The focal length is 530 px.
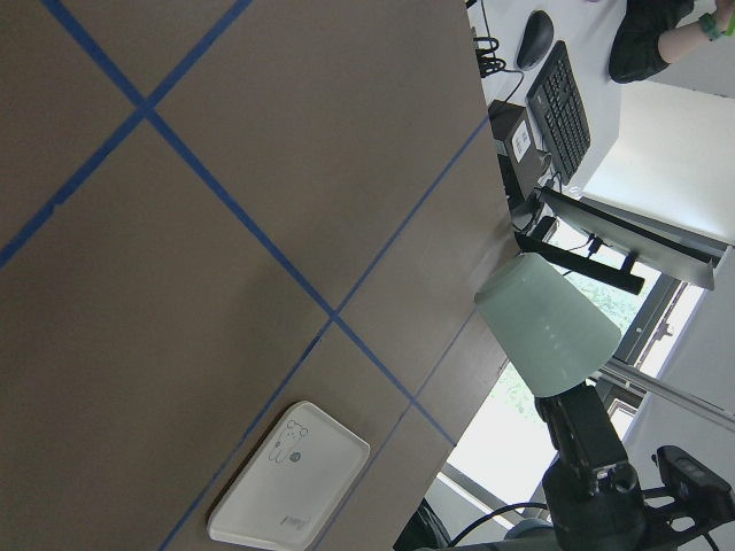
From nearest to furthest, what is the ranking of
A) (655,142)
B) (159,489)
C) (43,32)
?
(43,32) → (159,489) → (655,142)

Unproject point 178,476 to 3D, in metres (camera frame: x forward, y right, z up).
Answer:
(0.647, -0.230, -0.242)

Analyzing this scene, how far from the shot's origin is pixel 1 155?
373 millimetres

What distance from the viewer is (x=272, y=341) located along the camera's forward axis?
67.4cm

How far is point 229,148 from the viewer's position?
51.0 centimetres

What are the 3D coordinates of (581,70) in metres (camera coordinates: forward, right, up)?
(1.279, 0.515, 0.498)

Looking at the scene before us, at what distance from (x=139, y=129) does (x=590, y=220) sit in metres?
0.878

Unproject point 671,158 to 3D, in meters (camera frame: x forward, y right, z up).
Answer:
(2.447, 1.397, 0.547)

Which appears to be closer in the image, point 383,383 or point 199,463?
point 199,463

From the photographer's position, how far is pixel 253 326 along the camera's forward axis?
63.8 centimetres

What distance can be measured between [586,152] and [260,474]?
1.225 meters

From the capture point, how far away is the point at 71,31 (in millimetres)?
374

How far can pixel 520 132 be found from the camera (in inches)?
40.65

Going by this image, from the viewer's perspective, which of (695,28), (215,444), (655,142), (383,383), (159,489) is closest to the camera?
(159,489)

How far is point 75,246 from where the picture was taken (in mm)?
439

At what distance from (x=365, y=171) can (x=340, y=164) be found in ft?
0.161

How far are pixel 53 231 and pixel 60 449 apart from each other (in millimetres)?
223

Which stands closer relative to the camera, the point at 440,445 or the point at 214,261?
the point at 214,261

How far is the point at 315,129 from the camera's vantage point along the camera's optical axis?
582 millimetres

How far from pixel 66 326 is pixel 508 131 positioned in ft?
2.691

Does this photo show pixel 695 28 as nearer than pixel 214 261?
No

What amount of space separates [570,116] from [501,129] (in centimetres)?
39.7

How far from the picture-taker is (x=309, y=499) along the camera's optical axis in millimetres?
906
